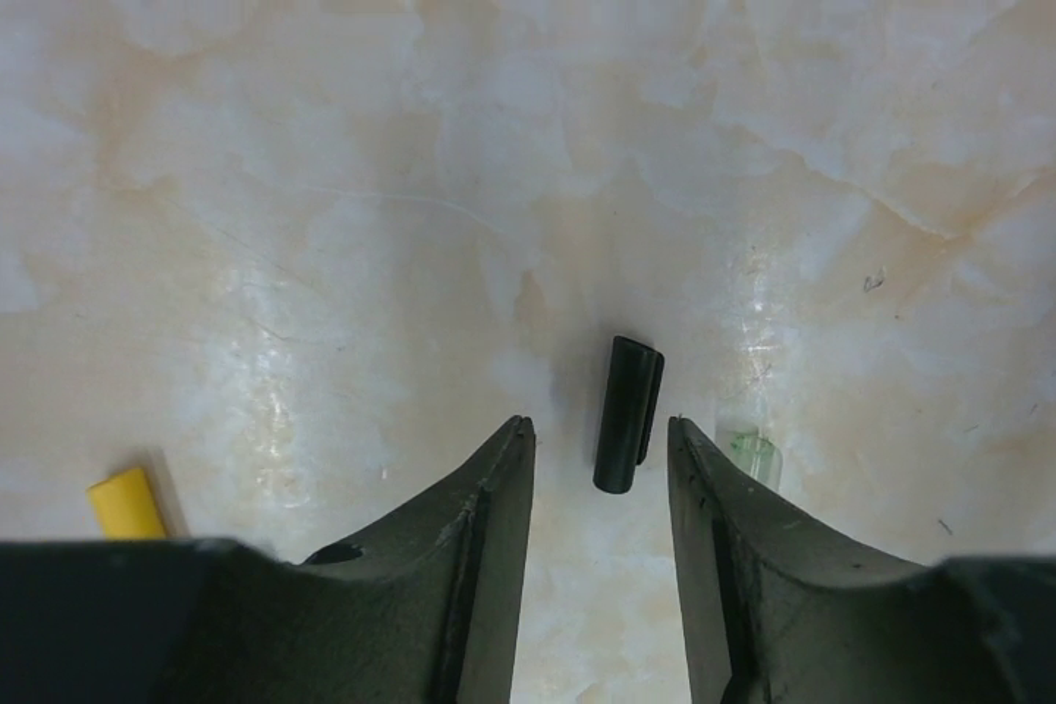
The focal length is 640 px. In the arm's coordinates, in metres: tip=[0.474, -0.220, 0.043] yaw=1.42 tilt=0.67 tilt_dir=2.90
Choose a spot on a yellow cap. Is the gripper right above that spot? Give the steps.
Yellow cap: at (121, 497)
Going straight down, the gripper lands at: (595, 413)
Error right in the picture ≈ -0.121 m
Error up in the picture ≈ -0.019 m
Picture right, in the arm's axes = (cos(yaw), sin(yaw)) = (cos(1.42), sin(1.42)) = (0.150, 0.989)
Picture up, in the arm's axes = (-sin(yaw), cos(yaw)) = (-0.989, 0.150)
Move = error right × picture right + error up × picture up = -0.121 × (0.150, 0.989) + (-0.019) × (-0.989, 0.150) = (0.001, -0.123) m
New position = tip + move = (0.474, -0.220) + (0.001, -0.123) = (0.475, -0.343) m
Distance to move = √(0.001² + (-0.123)²) = 0.123 m
Lined up (within 0.02 m)? 0.123 ≥ 0.02, so no
